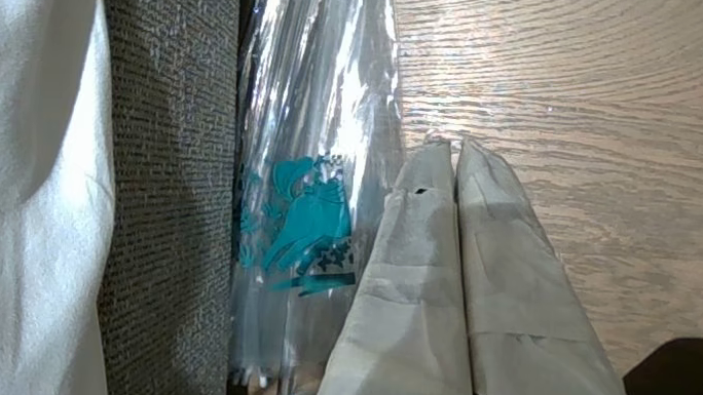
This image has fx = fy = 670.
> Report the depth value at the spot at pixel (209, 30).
The spot at pixel (209, 30) is at a depth of 38.3 centimeters.
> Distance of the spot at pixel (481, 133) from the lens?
The camera sees the spot at pixel (481, 133) at a depth of 56.1 centimeters.
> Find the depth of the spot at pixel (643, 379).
The estimated depth of the spot at pixel (643, 379) from the camera is 55.7 centimeters.
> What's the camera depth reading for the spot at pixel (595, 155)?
The depth at the spot at pixel (595, 155) is 55.2 centimeters.
